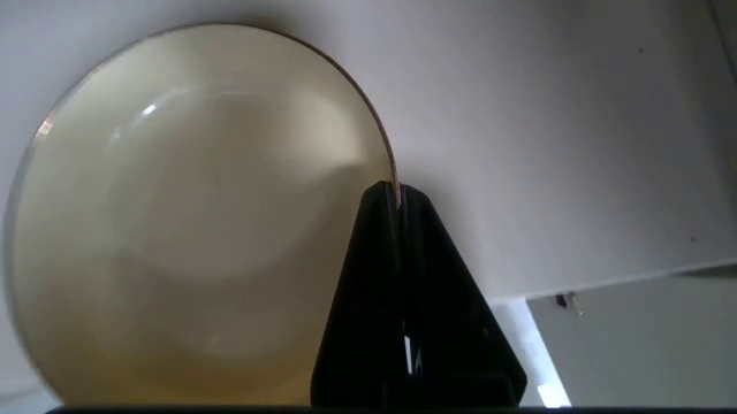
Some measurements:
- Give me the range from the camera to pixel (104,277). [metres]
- 0.174 metres
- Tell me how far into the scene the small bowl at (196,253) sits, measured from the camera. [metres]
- 0.180 metres
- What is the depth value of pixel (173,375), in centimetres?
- 16.0 centimetres
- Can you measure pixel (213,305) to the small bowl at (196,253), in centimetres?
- 2.6 centimetres
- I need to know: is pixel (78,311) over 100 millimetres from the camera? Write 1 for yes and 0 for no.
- 1
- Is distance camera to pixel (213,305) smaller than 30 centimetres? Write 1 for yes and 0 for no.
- 1
